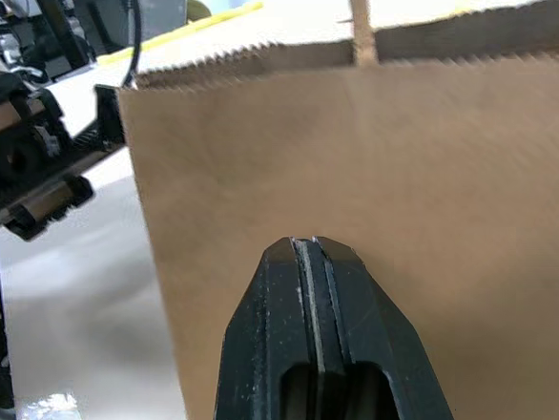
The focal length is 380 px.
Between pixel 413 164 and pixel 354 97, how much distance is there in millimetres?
22

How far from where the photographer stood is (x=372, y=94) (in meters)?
0.091

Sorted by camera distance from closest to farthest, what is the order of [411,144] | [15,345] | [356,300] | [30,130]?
1. [356,300]
2. [411,144]
3. [30,130]
4. [15,345]

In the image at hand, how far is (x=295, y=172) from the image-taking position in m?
0.097

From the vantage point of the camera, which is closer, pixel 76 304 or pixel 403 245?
pixel 403 245

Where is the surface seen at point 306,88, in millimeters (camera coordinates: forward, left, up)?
(93, -7, 30)

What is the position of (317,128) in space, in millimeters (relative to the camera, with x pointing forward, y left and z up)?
(95, -9, 20)

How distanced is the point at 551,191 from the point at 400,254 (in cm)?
3.5

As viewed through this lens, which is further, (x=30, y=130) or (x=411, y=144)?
(x=30, y=130)

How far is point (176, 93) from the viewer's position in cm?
9.4

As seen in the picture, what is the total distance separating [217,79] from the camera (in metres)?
0.094

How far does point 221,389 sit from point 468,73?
8.1cm

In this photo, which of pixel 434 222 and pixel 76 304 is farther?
pixel 76 304

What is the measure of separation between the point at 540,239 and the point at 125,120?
104 millimetres

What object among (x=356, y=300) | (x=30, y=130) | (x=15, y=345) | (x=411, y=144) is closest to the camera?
(x=356, y=300)

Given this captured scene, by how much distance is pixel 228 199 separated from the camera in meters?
0.102

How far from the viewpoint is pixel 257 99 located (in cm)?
9.2

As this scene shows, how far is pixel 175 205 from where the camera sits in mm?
102

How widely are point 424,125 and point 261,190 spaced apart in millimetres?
43

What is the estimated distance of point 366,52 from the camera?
87 millimetres

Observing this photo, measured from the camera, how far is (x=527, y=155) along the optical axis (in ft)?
0.272

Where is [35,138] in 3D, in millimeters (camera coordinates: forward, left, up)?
(144, 96, 28)
